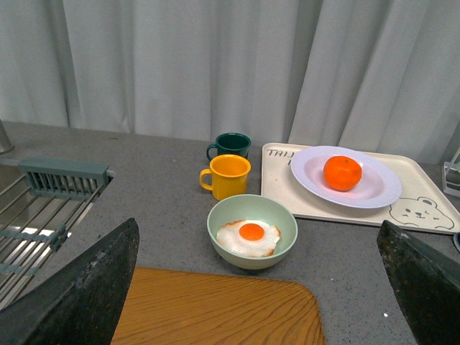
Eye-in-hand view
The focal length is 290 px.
Q1. What is the distance that the fingertips are from the pale green bowl at pixel x=245, y=206? A rough figure will do.
A1. About 38 centimeters.

Q2. 24 centimeters forward along the gripper axis — would that still leave it short of the wooden cutting board at pixel x=173, y=307?
A2. No.

Q3. In this wrist-cam shot, is the wooden cutting board at pixel x=173, y=307 right of the fingers?
A3. No.

